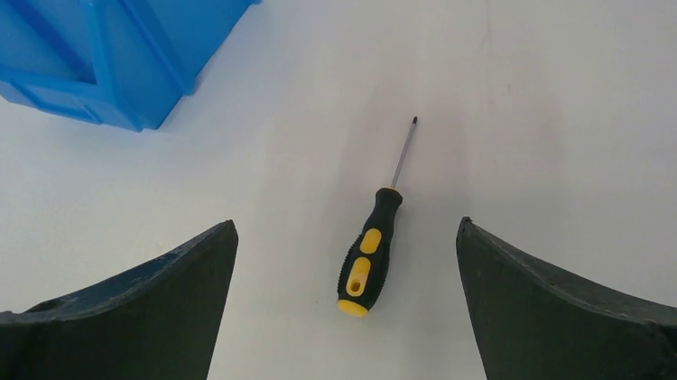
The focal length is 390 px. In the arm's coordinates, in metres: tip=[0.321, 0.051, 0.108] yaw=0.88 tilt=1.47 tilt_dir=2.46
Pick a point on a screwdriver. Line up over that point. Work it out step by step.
Screwdriver: pixel (366, 264)
Going straight down, the gripper lands at: (366, 294)
Gap right in the image ≈ 0.001 m
Gap up in the image ≈ 0.016 m
Image right, in the arm's axes = (cos(yaw), sin(yaw)) = (cos(0.88), sin(0.88)) = (0.637, 0.771)
Image up, in the arm's axes = (-sin(yaw), cos(yaw)) = (-0.771, 0.637)
Move = gap right · image right + gap up · image up = 0.001 · (0.637, 0.771) + 0.016 · (-0.771, 0.637) = (-0.012, 0.011) m
New position = tip + move = (0.321, 0.051) + (-0.012, 0.011) = (0.309, 0.062) m
Length of the move = √((-0.012)² + 0.011²) = 0.016 m
Lined up already (within 0.02 m)? 0.016 < 0.02, so yes
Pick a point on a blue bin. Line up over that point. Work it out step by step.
Blue bin: pixel (91, 44)
Going straight down, the gripper lands at: (366, 294)
Gap right in the image ≈ -0.173 m
Gap up in the image ≈ 0.156 m
Image right, in the arm's axes = (cos(yaw), sin(yaw)) = (cos(0.88), sin(0.88)) = (0.637, 0.771)
Image up, in the arm's axes = (-sin(yaw), cos(yaw)) = (-0.771, 0.637)
Move = gap right · image right + gap up · image up = -0.173 · (0.637, 0.771) + 0.156 · (-0.771, 0.637) = (-0.230, -0.034) m
New position = tip + move = (0.321, 0.051) + (-0.230, -0.034) = (0.091, 0.017) m
Length of the move = √((-0.230)² + (-0.034)²) = 0.232 m
Lined up already (within 0.02 m)? 0.232 ≥ 0.02, so no
